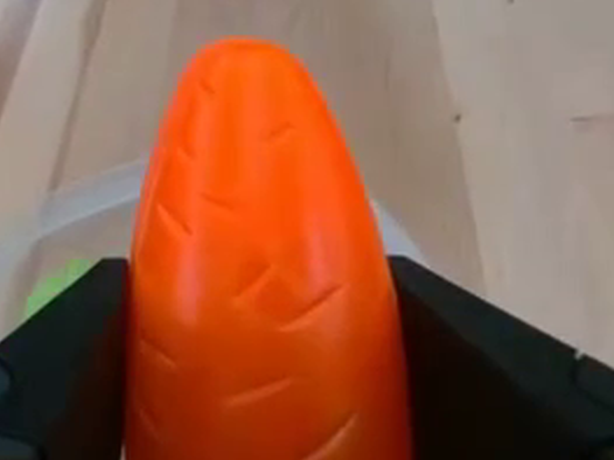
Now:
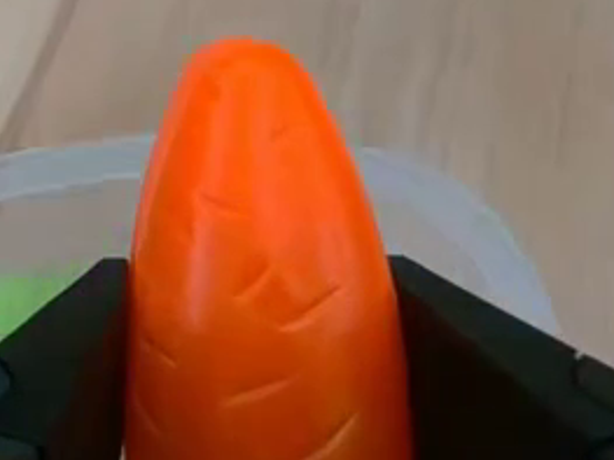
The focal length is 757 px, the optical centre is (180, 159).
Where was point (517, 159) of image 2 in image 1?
[368, 158]
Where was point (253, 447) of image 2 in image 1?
moved
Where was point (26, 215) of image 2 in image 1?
[58, 277]
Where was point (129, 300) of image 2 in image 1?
on the gripper
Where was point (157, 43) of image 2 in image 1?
[125, 157]
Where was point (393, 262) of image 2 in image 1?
on the gripper
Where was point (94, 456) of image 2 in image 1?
on the gripper
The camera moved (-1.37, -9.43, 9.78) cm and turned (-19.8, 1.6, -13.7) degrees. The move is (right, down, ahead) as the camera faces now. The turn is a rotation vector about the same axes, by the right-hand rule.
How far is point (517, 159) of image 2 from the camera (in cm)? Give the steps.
Same point in image 1: (368, 158)
Lens distortion: small
Corrected for the turn = (368, 158) rotated by (19.8, -1.6, 13.7) degrees = (382, -65)
Disparity in y = -65 - 159 = -224 px
Pixels from centre = -65 - 159 = -224 px
Depth = (focal length * move down - pixels from centre * move ahead) / disparity = (757 * (-9.43) - (-224) * 9.78) / (-224) = (-7138.51 - (-2190.72)) / (-224) = -4947.79 / (-224) = 22.1 cm
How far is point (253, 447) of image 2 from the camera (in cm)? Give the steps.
Same point in image 1: it moved, so can't triangulate
Estimated depth ≈ 8.3 cm
